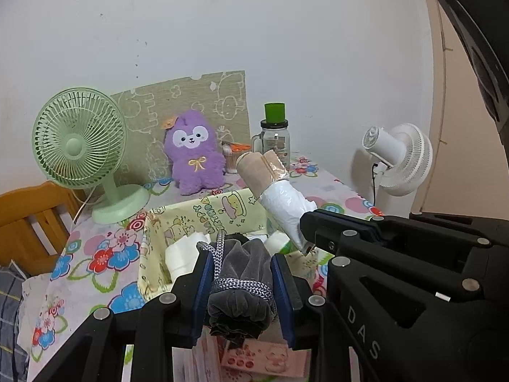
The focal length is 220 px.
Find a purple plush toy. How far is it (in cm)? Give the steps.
Position in the image: (190, 145)
Endpoints: (170, 159), (216, 145)
Size in pixels = √((216 - 170)² + (159 - 145)²) = 48 px
Real size ≈ 12.3 cm
Distance = focal length · real size / size in pixels = 220 · 12.3 / 48 = 56.4 cm
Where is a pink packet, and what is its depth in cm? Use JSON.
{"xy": [256, 357], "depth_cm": 20.0}
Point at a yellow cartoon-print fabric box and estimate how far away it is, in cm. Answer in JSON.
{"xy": [234, 212], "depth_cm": 34.5}
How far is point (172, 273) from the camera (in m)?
0.263
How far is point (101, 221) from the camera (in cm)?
47.1
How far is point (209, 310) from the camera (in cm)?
10.0
